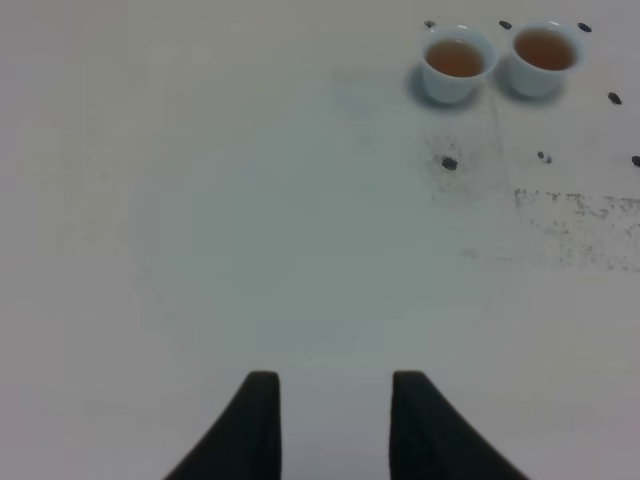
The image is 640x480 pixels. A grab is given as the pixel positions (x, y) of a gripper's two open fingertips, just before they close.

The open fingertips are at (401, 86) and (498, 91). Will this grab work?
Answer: Yes

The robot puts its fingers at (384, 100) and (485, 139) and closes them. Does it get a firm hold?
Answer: No

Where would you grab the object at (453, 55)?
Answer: [[398, 63], [499, 94]]

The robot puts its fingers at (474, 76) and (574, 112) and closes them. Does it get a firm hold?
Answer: No

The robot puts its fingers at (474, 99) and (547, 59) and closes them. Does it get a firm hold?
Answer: No

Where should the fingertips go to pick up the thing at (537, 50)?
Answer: [[487, 52], [584, 92]]

